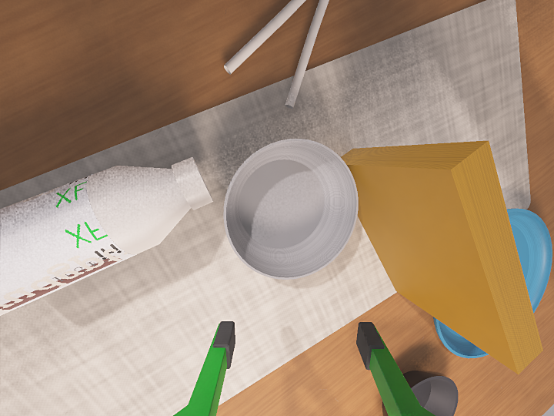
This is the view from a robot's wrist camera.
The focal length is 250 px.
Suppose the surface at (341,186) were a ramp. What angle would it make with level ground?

68 degrees

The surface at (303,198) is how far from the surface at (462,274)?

114 mm

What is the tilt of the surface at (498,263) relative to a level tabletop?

0 degrees

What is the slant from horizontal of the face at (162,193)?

27 degrees

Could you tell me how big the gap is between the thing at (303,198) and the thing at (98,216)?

7 mm

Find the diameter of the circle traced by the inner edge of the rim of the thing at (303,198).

96 mm

